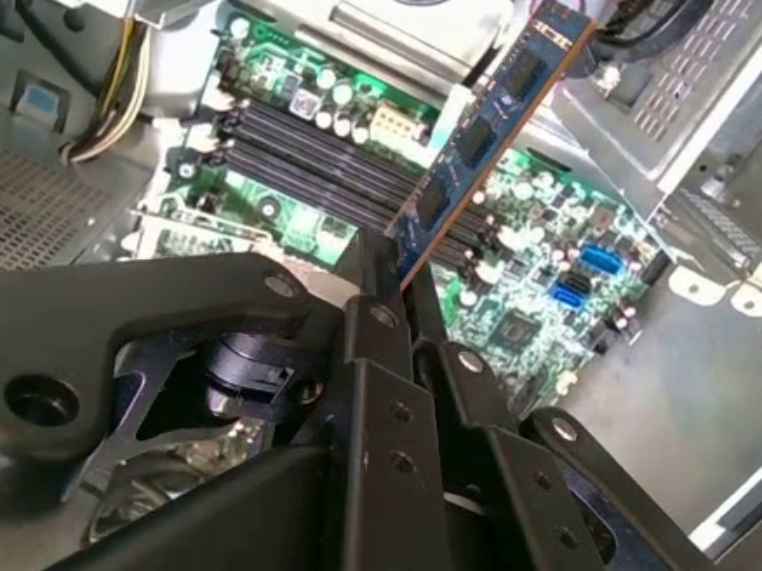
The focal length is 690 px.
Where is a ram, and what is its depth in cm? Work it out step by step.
Position in the image: (493, 126)
Edge pixels: (396, 270), (573, 11)
Span in pixels = √((573 - 396)² + (270 - 11)²) = 314 px
True span ≈ 6.0 cm
Depth = focal length · true span / span in pixels = 690 · 6.0 / 314 = 13.2 cm
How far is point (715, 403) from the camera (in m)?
0.29
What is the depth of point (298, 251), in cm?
35.6
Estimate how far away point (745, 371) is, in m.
0.28
